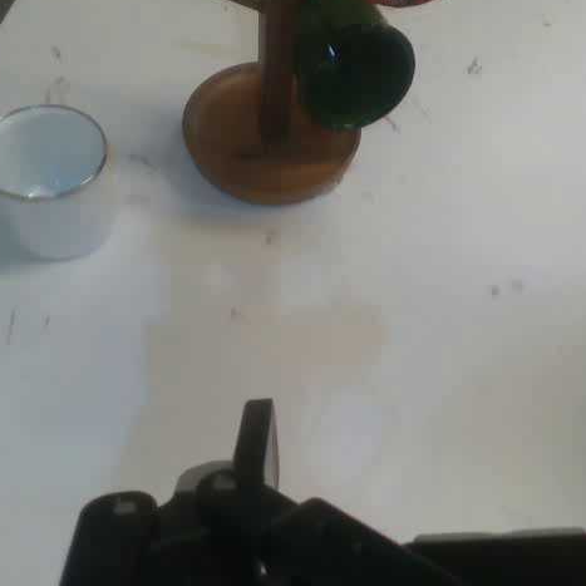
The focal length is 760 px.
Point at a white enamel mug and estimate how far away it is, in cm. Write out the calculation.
Pixel: (43, 156)
Opposite edges: (16, 111), (98, 246)
Size in the image = sqrt((98 - 16)^2 + (246 - 111)^2) = 158 px
True size ≈ 11.2 cm
Depth = focal length * true size / size in the image = 760 * 11.2 / 158 = 53.9 cm
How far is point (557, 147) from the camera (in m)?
0.672
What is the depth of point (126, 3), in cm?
73.2
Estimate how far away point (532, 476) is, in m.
0.513
